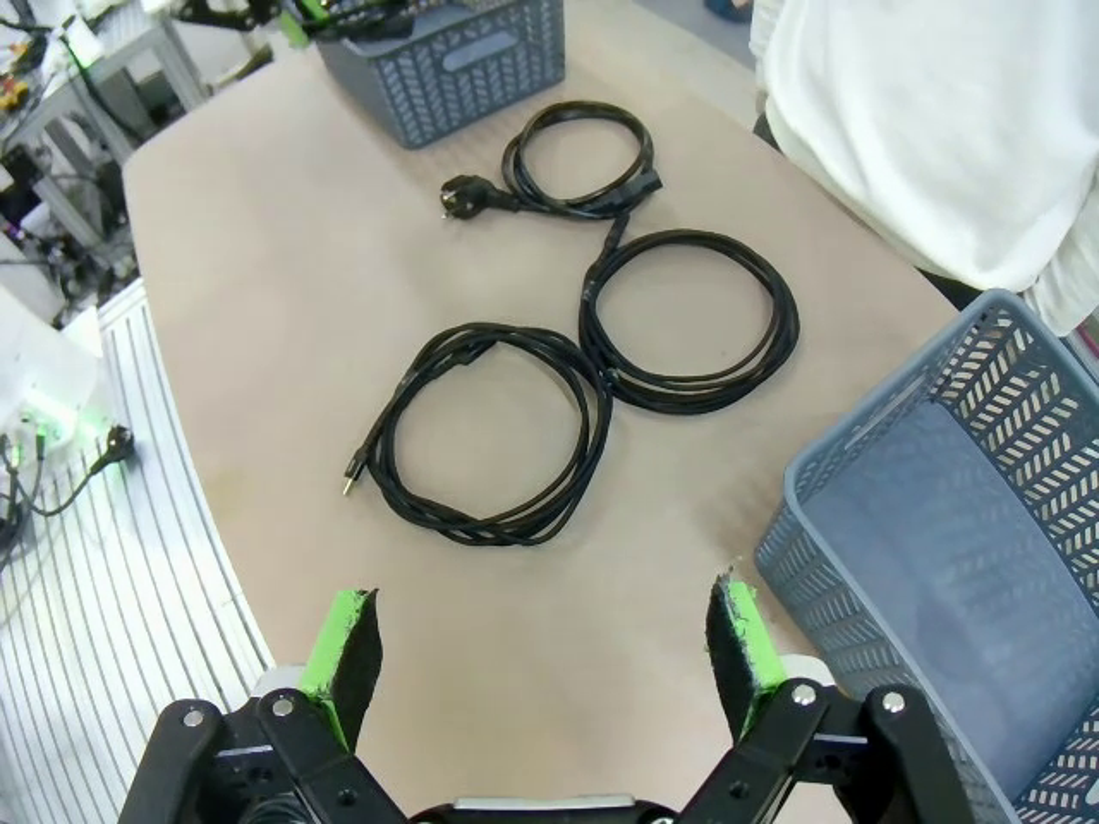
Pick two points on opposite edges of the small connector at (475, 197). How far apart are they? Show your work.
Actual span: about 6.4 cm
Opposite edges: (440, 197), (514, 197)
Span in pixels = 514 - 440 = 74 px
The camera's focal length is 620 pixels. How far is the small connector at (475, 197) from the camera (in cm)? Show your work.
Depth = focal length * actual span / span in pixels = 620 * 6.4 / 74 = 53.6 cm
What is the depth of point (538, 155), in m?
0.56
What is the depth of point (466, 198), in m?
0.51
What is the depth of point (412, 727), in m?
0.36
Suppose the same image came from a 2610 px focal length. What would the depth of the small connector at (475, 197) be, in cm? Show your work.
Depth = focal length * actual span / span in pixels = 2610 * 6.4 / 74 = 225.7 cm
